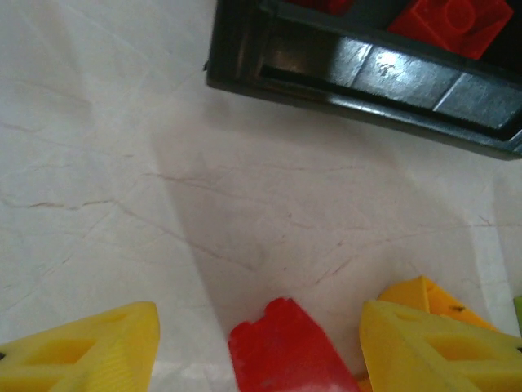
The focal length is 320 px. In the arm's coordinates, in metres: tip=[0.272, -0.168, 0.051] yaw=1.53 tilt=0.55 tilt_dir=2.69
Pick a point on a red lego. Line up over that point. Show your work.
Red lego: pixel (281, 350)
Where the gripper would land: (238, 290)
Offset right in the picture ~ 0.009 m
Offset up in the picture ~ -0.013 m
Picture right, in the arm's axes = (cos(yaw), sin(yaw)) = (cos(1.53), sin(1.53)) = (0.041, 0.999)
Picture up, in the arm's axes = (-sin(yaw), cos(yaw)) = (-0.999, 0.041)
Move = offset right * picture right + offset up * picture up = 0.009 * (0.041, 0.999) + (-0.013) * (-0.999, 0.041) = (0.013, 0.008) m
Goal = tip + move = (0.272, -0.168) + (0.013, 0.008) = (0.285, -0.160) m
Distance to move = sqrt(0.013**2 + 0.008**2) = 0.015 m
Lined up before moving (within 0.02 m)? 0.015 < 0.02, so yes
